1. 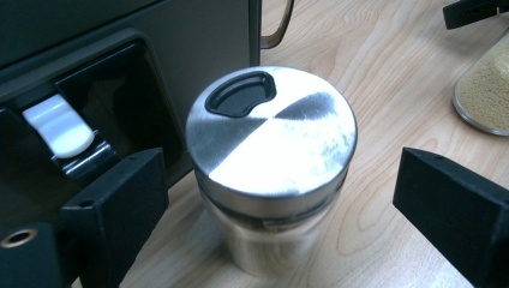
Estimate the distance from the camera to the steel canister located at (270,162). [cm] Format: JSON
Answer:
{"estimate_cm": 7.6}
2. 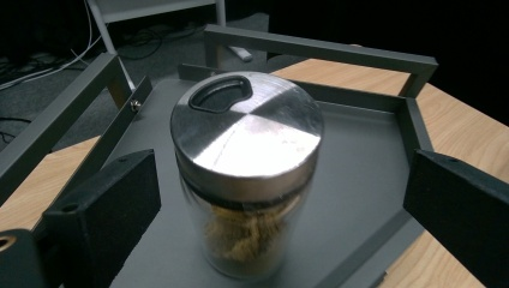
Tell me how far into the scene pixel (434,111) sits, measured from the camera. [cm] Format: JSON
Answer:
{"estimate_cm": 44.0}
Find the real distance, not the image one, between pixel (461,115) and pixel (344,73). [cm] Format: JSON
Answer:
{"estimate_cm": 21.3}
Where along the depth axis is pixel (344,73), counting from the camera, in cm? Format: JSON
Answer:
{"estimate_cm": 52.3}
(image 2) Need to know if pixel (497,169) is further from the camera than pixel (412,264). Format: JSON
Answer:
{"estimate": true}
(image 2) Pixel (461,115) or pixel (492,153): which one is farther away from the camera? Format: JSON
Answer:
{"estimate": "pixel (461,115)"}
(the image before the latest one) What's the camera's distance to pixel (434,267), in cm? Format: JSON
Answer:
{"estimate_cm": 15.1}
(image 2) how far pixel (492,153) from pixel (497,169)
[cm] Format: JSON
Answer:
{"estimate_cm": 3.3}
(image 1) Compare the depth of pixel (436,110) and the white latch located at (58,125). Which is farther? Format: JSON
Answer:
{"estimate": "pixel (436,110)"}
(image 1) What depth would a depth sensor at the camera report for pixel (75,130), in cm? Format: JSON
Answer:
{"estimate_cm": 8.6}
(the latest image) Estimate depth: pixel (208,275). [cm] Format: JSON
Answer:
{"estimate_cm": 21.2}
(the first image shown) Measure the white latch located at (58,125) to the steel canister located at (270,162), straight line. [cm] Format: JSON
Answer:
{"estimate_cm": 7.3}
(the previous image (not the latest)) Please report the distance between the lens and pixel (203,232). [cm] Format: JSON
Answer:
{"estimate_cm": 16.9}
